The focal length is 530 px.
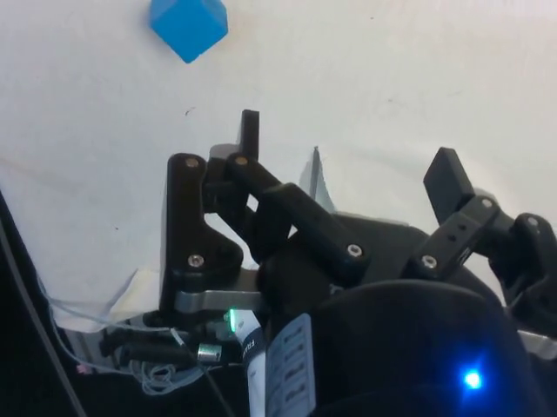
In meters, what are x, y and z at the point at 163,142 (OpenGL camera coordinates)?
(-0.136, 0.088, -0.615)

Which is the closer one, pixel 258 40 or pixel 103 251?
pixel 258 40

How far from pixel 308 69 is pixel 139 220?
30.2 centimetres

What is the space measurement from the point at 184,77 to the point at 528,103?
0.40 m

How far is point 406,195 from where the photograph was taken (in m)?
0.71

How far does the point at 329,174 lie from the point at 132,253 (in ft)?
0.98

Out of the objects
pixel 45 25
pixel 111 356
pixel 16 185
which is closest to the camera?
pixel 45 25

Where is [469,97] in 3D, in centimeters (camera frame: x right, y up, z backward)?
(21.7, 13.8, -61.0)

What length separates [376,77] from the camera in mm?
579

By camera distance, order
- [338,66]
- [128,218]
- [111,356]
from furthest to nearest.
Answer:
1. [111,356]
2. [128,218]
3. [338,66]

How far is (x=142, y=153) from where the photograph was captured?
2.045ft

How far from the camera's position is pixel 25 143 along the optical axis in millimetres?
599

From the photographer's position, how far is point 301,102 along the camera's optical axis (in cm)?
59.2

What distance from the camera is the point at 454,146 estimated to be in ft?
2.16

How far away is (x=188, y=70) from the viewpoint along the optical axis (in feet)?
1.81

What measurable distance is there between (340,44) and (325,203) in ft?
0.70

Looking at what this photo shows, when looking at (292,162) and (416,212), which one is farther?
(416,212)

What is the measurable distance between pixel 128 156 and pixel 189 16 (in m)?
0.22

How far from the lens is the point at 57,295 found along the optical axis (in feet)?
2.61

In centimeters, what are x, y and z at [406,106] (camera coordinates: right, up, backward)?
(14.5, 12.8, -61.0)

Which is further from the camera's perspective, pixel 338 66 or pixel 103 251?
pixel 103 251

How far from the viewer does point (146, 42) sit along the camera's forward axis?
528mm

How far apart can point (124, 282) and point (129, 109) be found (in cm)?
30.6
